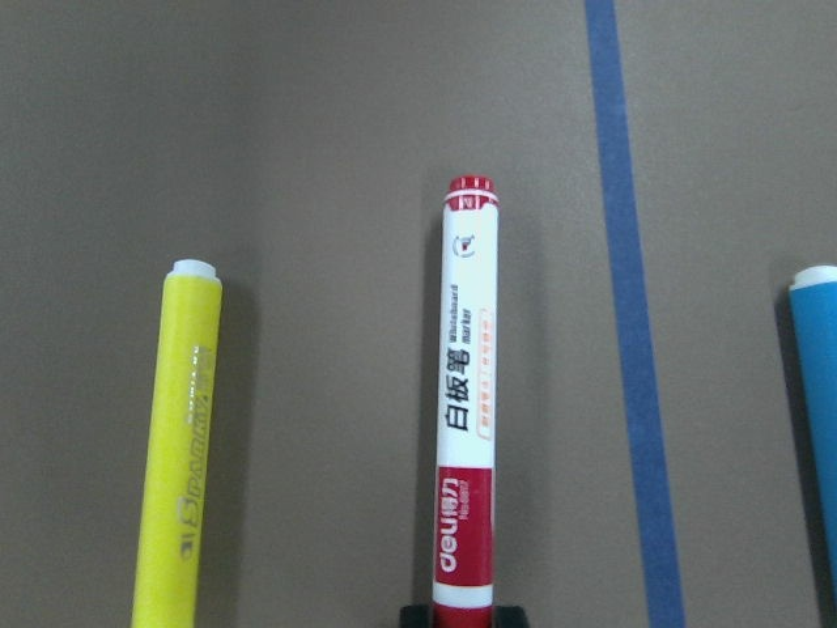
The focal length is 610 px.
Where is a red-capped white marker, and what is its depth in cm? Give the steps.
Location: (470, 419)
Opposite edges: (439, 401), (495, 402)
Apparent span = sqrt((495 - 439)^2 + (402 - 401)^2) = 56 px
True span: about 1.5 cm
Depth = focal length * true span / apparent span = 610 * 1.5 / 56 = 16.3 cm
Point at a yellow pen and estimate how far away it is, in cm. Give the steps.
Location: (181, 458)
Opposite edges: (148, 442), (208, 447)
Apparent span = sqrt((208 - 148)^2 + (447 - 442)^2) = 60 px
True span: about 1.5 cm
Depth = focal length * true span / apparent span = 610 * 1.5 / 60 = 15.2 cm
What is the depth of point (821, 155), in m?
0.192
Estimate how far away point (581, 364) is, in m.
0.178
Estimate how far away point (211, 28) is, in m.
0.198
